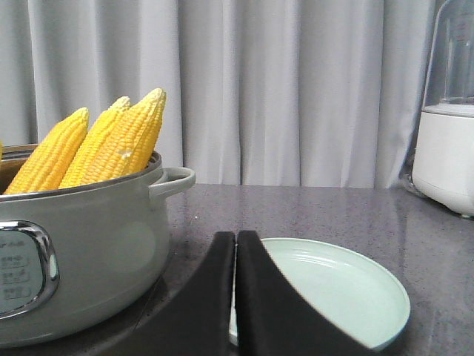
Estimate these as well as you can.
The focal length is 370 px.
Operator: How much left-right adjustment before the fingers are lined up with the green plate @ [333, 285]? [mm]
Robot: right: 105 millimetres
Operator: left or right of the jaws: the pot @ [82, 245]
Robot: left
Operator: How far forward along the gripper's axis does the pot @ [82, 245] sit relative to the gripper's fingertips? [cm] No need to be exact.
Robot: roughly 15 centimetres
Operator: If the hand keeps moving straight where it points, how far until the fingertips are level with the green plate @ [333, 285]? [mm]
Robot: roughly 218 millimetres
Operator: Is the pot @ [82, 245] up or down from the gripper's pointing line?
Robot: down
